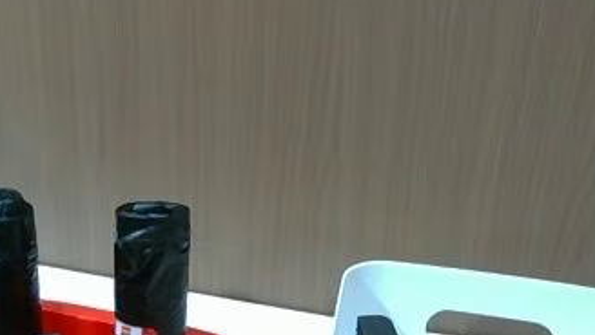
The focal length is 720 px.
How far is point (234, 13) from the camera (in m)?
0.563
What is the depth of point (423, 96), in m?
0.535
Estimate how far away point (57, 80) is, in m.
0.632
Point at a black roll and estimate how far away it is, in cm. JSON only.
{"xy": [151, 245], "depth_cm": 41.4}
